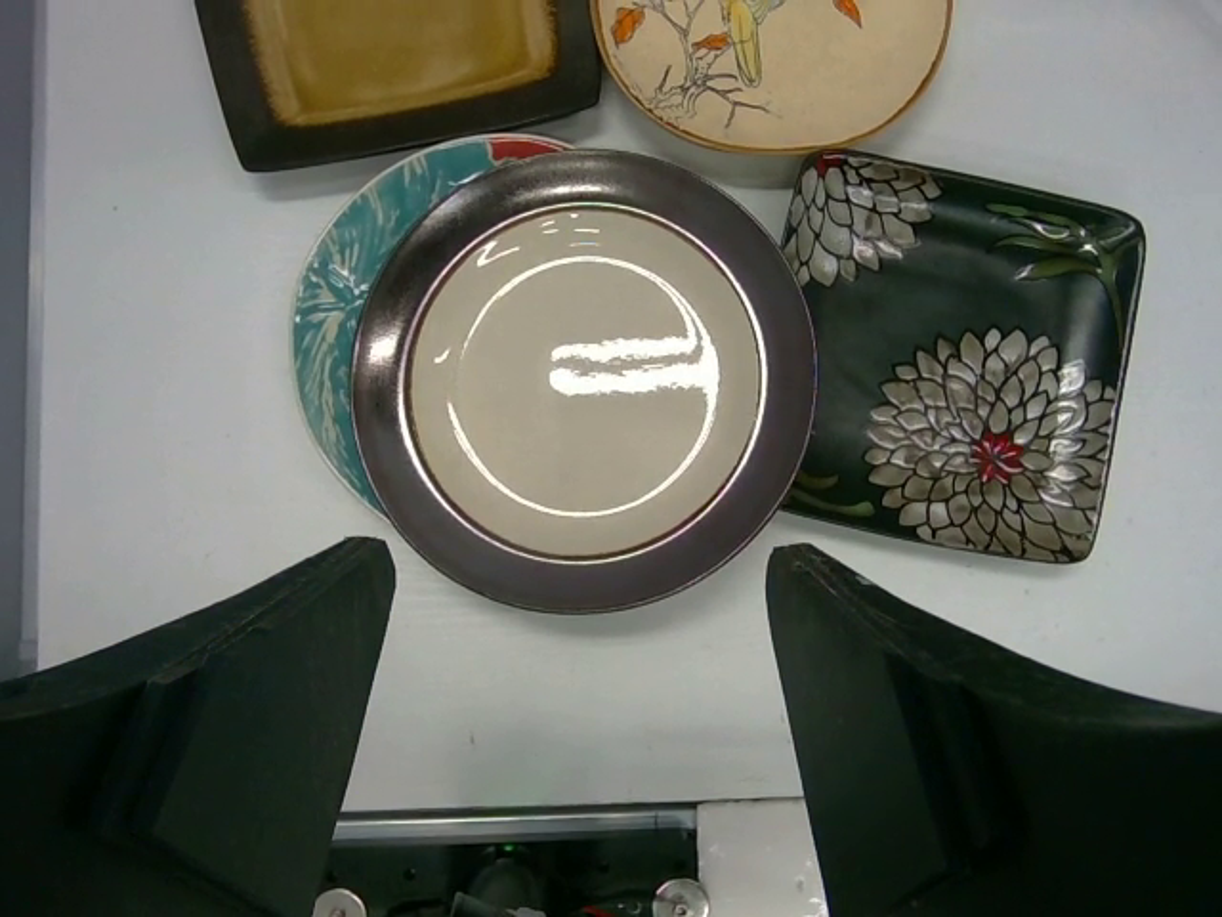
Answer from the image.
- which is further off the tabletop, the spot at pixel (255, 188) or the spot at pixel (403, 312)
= spot at pixel (403, 312)
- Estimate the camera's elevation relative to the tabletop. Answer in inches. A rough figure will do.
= 16
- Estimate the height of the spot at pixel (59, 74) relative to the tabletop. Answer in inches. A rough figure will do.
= 0
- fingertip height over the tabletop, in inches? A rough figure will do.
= 10
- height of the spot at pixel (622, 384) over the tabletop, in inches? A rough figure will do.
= 1
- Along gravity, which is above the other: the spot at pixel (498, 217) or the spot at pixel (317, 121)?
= spot at pixel (498, 217)
